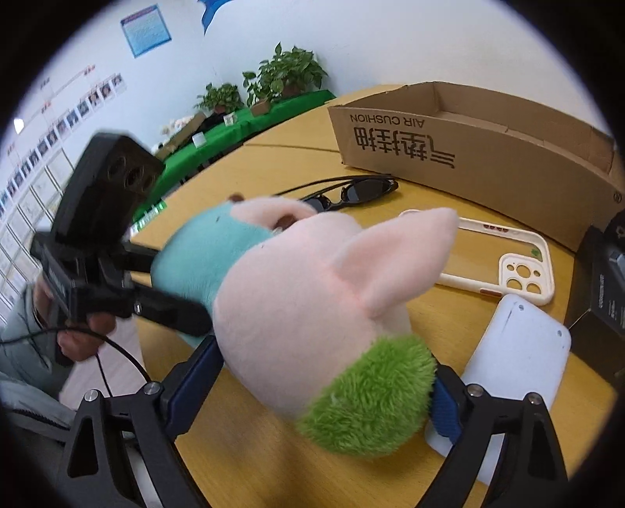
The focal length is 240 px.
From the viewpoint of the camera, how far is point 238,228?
118mm

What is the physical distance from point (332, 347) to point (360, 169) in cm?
29.5

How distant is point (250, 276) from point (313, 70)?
1.397 meters

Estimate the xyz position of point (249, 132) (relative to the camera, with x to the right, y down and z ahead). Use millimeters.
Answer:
(-305, -656, 983)

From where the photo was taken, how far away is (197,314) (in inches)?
4.41

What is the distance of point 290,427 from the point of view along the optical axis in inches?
5.22

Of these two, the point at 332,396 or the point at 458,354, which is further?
the point at 458,354

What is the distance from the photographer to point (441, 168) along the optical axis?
212 millimetres

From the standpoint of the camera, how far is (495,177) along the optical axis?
16.4cm

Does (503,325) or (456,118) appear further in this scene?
(456,118)

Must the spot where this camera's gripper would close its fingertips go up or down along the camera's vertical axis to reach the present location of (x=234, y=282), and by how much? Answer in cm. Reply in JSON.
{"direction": "up", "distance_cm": 3.1}

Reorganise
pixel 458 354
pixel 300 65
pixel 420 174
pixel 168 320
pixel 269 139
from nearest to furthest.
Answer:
pixel 168 320, pixel 458 354, pixel 420 174, pixel 269 139, pixel 300 65

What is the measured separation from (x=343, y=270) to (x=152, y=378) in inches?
9.08

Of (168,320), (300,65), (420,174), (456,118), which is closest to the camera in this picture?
(168,320)

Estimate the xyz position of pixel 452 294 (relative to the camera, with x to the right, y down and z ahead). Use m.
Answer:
(0.106, 0.019, 0.159)

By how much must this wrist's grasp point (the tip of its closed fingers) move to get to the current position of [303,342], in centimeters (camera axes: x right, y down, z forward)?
(-0.4, -1.1, -4.8)

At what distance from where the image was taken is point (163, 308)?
10.4 cm

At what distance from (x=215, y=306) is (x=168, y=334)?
17.6 centimetres

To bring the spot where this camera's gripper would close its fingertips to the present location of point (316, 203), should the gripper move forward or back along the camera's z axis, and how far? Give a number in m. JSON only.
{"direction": "forward", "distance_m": 0.149}

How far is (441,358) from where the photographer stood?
132 mm

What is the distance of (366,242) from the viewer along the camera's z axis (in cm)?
8.3

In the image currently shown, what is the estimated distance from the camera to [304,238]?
9.4 cm

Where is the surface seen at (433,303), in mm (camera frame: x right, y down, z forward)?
(89, 25, 161)

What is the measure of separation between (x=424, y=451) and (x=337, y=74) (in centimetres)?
147.1

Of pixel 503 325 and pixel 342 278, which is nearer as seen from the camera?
pixel 342 278

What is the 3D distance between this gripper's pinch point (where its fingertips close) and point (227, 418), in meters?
0.100

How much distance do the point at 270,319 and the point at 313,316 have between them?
0.051 ft
